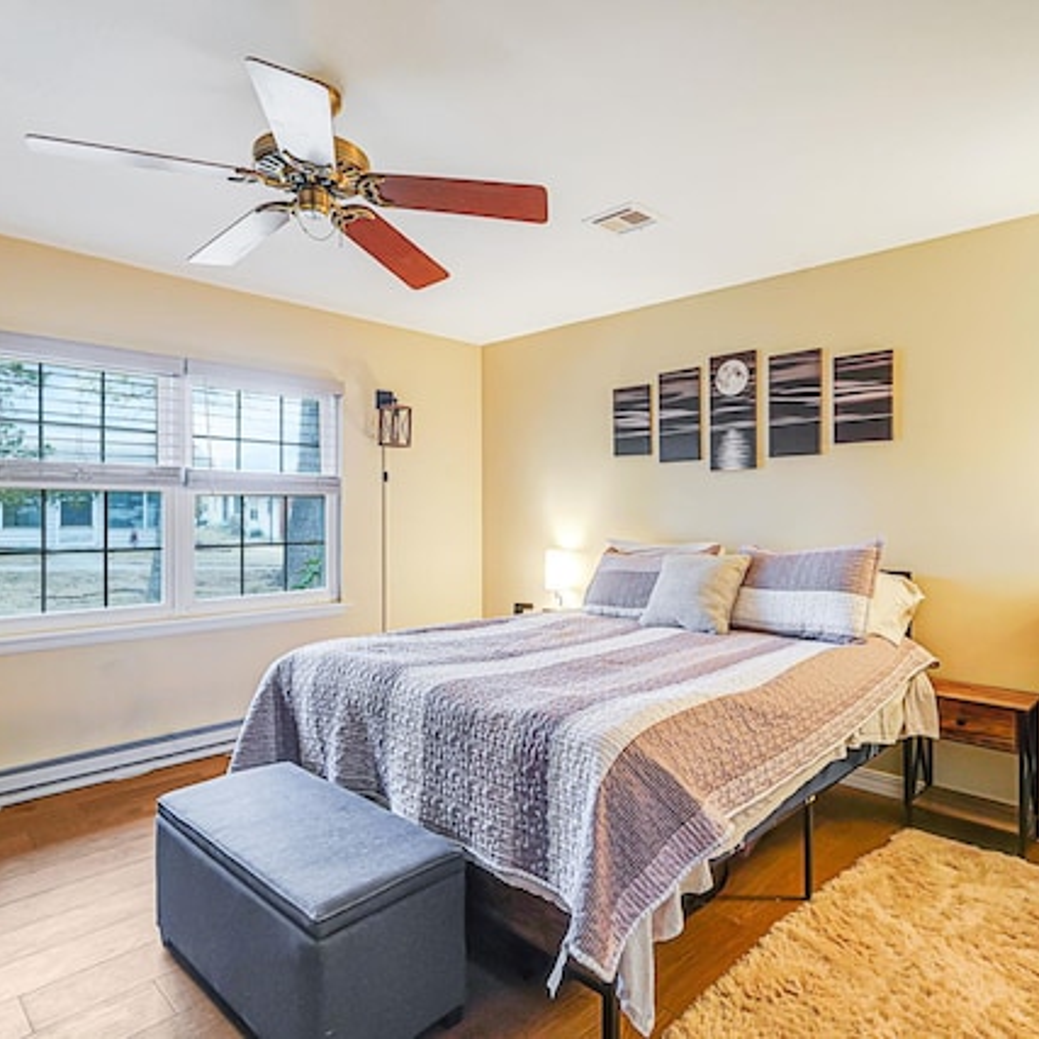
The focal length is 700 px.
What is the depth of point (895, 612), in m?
3.003
